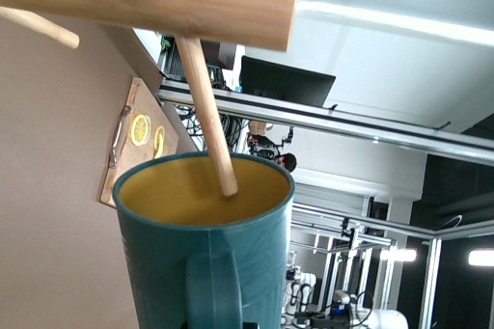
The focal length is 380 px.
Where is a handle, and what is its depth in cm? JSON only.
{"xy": [212, 284], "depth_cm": 12.2}
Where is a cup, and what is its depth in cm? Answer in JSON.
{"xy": [205, 253], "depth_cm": 13.2}
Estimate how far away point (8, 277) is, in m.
0.451
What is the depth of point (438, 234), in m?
1.773
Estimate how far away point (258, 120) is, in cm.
80.6
